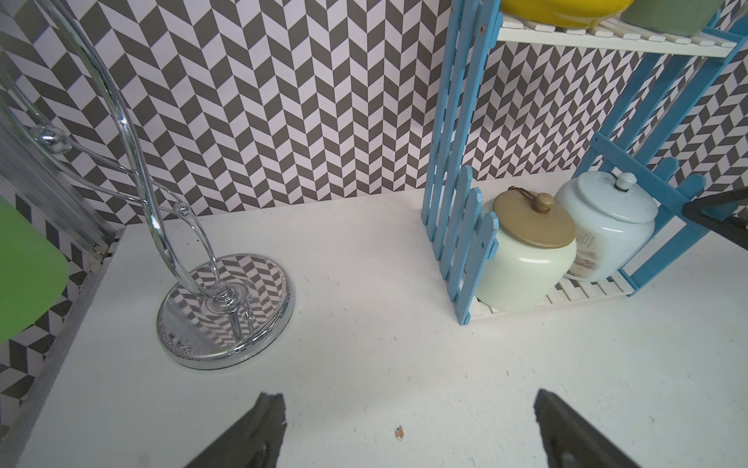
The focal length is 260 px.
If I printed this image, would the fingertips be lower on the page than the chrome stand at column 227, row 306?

Yes.

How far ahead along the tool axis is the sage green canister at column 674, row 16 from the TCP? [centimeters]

Measured along the approach axis, the fingertips are short of the sage green canister at column 674, row 16 by 27.5 centimetres.

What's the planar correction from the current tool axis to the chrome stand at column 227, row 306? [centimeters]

To line the gripper up with the chrome stand at column 227, row 306 in its own frame, it should move 20.8 centimetres left and 11.3 centimetres down.

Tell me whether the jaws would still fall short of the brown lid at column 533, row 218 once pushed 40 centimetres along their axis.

No

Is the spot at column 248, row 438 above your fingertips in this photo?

No.

